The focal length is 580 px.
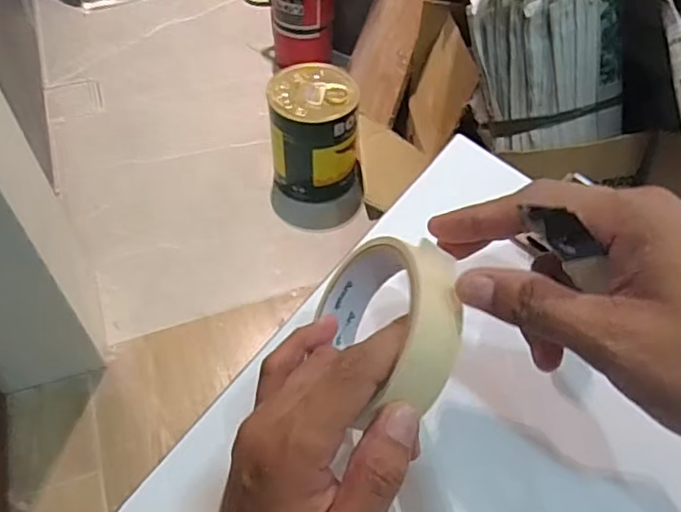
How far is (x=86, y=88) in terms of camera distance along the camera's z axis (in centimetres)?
134.2

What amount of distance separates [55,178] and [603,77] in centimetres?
96.3

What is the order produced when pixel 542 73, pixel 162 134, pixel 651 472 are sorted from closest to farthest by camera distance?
pixel 651 472, pixel 542 73, pixel 162 134

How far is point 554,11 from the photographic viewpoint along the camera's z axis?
640 mm

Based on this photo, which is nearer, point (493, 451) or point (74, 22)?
point (493, 451)

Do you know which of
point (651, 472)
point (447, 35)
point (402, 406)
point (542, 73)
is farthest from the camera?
point (447, 35)

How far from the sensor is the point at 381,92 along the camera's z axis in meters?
1.051

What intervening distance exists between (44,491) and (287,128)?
667 mm

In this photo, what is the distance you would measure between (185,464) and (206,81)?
3.838ft

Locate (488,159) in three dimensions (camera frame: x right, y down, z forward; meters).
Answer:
(0.097, -0.063, 0.382)

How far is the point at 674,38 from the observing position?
61.9cm

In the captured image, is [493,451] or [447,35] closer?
[493,451]

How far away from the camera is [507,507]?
11.76 inches

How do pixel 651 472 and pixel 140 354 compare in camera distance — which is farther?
pixel 140 354

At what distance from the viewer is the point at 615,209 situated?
8.59 inches

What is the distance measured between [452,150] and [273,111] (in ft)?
2.187

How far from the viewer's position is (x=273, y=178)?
1.138 meters

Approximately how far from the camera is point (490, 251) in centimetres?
28.5

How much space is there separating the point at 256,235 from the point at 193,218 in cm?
12.2

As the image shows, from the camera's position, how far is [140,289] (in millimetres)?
982

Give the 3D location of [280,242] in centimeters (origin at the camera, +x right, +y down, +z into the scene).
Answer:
(-11.5, -2.6, 111.8)

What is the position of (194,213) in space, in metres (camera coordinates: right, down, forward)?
(-0.265, -0.076, 1.061)

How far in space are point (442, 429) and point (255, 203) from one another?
33.62 inches
